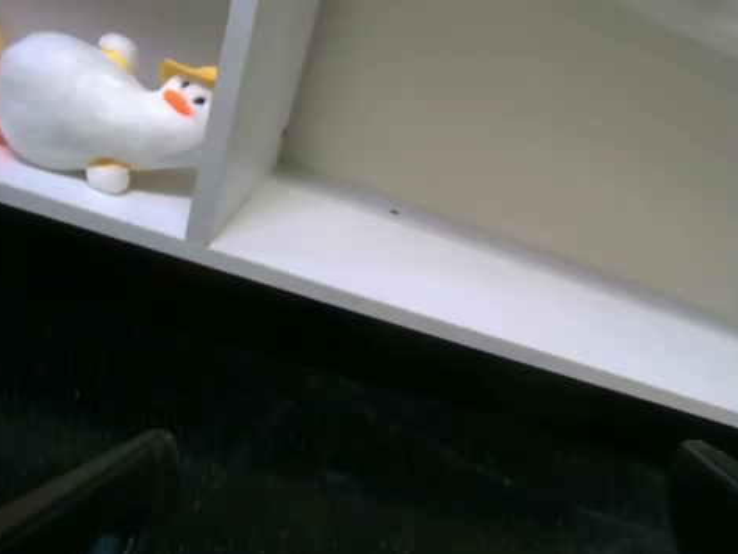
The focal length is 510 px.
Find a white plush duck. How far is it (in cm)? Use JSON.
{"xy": [85, 110], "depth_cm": 29.1}
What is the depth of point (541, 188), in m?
0.490
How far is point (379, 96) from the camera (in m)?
0.452
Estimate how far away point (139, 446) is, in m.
0.086
